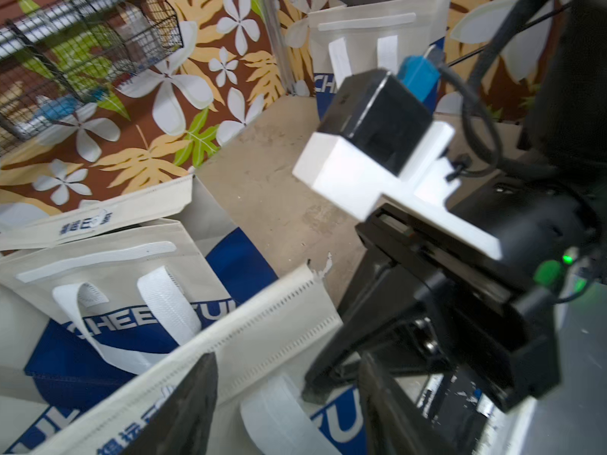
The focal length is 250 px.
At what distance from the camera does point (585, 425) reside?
0.262 m

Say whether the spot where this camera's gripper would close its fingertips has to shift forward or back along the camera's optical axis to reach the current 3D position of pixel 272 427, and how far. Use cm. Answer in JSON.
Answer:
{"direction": "forward", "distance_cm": 3.3}

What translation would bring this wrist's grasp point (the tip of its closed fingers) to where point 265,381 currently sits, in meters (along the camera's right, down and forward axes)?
(-0.014, 0.025, 0.035)

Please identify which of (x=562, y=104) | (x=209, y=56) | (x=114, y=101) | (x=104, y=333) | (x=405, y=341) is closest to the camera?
(x=562, y=104)

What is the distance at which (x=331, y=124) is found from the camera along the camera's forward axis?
0.092 metres

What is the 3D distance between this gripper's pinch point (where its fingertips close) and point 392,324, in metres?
0.055

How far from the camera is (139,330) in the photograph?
245mm

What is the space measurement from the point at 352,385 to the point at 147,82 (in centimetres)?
74.8

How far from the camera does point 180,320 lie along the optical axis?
0.208 meters

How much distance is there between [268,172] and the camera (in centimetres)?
63.9

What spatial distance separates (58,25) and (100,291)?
544 millimetres

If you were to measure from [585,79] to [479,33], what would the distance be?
1.846 ft

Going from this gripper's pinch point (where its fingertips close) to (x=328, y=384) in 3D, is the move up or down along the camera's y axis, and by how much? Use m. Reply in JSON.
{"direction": "down", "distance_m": 0.032}

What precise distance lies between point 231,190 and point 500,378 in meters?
0.599

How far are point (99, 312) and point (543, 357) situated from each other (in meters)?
0.314

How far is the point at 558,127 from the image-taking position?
0.399 feet

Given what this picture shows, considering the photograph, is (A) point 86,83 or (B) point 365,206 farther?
(A) point 86,83

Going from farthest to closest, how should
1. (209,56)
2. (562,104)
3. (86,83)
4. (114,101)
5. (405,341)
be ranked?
(209,56)
(114,101)
(86,83)
(405,341)
(562,104)

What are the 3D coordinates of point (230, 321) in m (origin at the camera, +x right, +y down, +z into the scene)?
(-0.035, 0.041, 0.118)

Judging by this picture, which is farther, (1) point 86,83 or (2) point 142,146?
(2) point 142,146

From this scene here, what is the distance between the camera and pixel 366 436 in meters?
0.088

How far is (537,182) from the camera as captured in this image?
141 millimetres

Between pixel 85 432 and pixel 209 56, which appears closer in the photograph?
pixel 85 432

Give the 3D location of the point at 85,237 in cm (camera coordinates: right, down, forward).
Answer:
(-16.6, 0.7, 18.5)

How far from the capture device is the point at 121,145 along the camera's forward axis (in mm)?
611

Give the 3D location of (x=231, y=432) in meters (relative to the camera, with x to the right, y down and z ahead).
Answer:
(-0.037, 0.098, 0.130)

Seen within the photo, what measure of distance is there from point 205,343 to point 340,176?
0.302 feet
